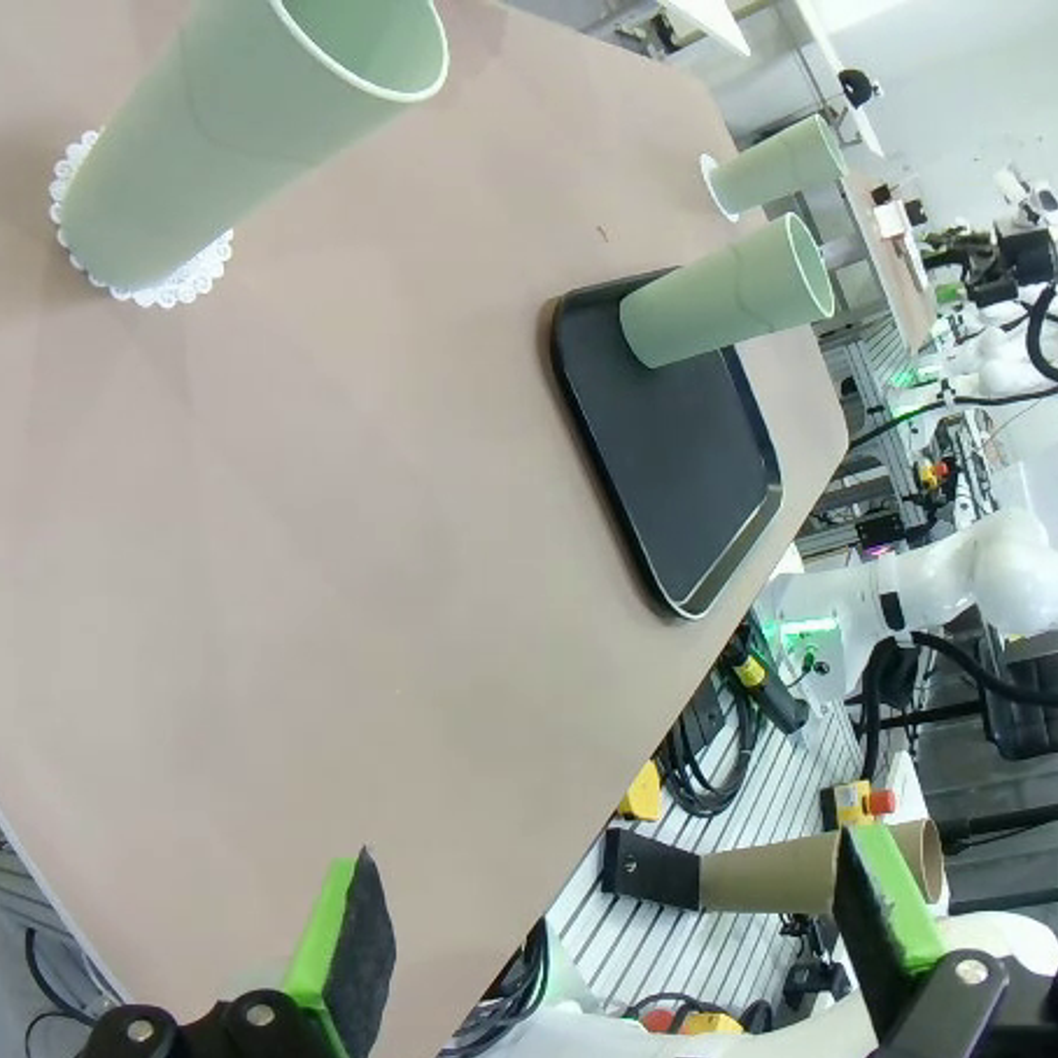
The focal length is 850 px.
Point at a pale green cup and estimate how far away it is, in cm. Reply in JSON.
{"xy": [763, 285], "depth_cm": 58.2}
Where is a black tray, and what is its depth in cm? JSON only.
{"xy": [679, 441], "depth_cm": 70.8}
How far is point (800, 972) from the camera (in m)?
0.944
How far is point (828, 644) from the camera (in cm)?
114.3
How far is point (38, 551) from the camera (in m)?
0.253
